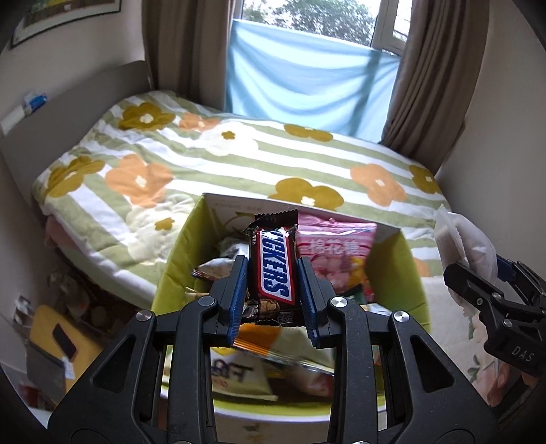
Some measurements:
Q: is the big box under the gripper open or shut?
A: It's open at the top.
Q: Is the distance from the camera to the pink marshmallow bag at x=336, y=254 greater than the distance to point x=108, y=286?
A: No.
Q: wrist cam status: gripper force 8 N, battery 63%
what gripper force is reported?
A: The reported gripper force is 8 N.
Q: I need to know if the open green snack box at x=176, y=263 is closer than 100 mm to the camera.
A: No.
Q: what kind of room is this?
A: a bedroom
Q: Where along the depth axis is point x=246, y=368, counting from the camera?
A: It's about 162 mm away.
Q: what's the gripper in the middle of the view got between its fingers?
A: It looks to be holding a dark package with CHERR visible in white letters on it.
